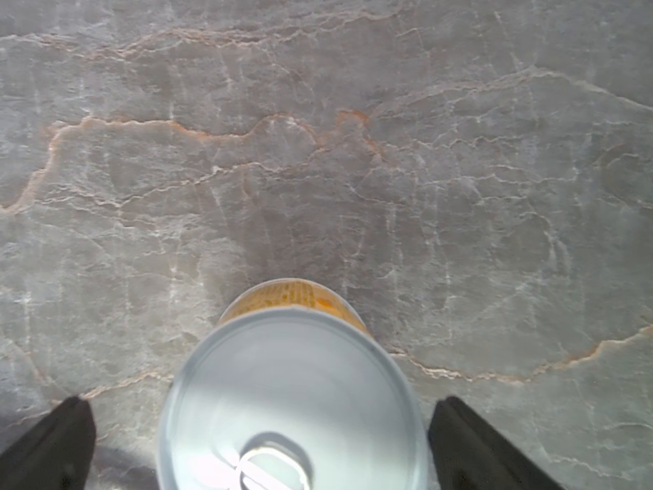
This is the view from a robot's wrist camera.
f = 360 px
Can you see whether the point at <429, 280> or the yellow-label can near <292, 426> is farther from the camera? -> The point at <429, 280>
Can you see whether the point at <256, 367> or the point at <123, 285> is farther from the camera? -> The point at <123, 285>
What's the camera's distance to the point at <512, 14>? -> Around 0.167 m
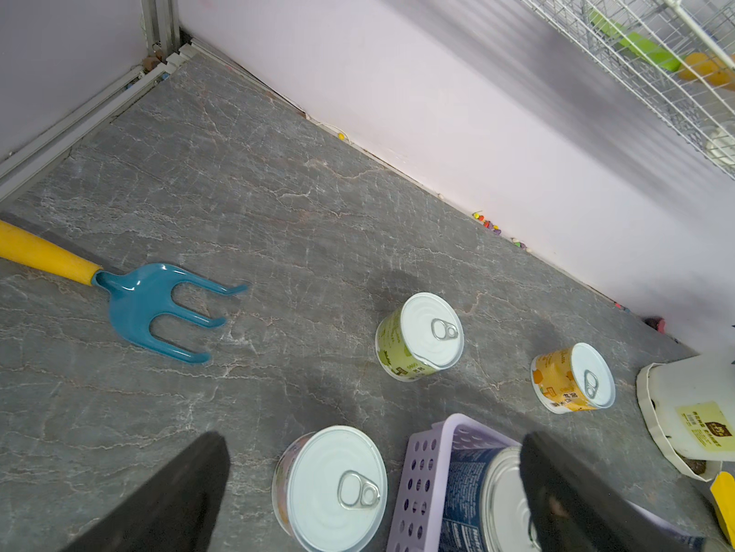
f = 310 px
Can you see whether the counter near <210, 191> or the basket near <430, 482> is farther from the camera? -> The counter
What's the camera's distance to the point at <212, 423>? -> Around 0.260 m
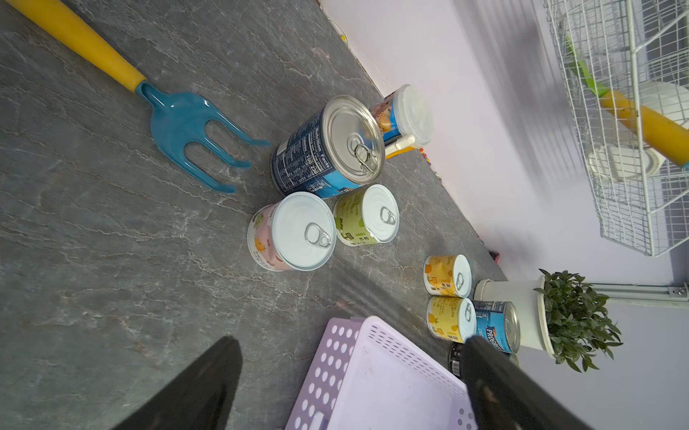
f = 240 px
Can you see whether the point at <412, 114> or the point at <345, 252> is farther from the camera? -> The point at <345, 252>
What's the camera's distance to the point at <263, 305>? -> Around 0.266 m
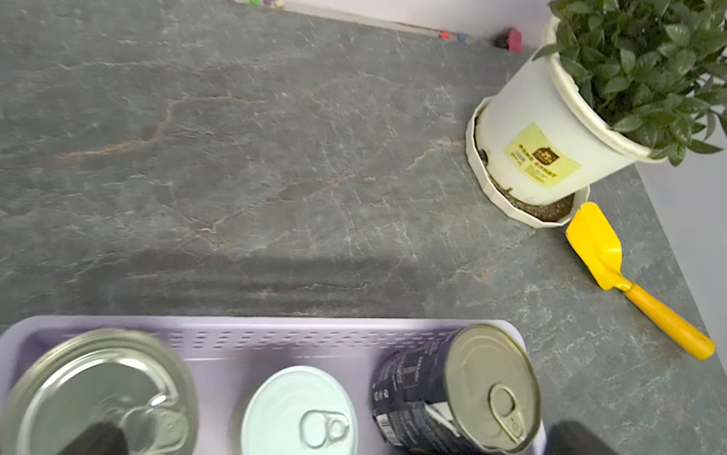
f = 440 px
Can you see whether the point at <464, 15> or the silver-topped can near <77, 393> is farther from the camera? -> The point at <464, 15>
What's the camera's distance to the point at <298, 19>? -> Around 0.489 m
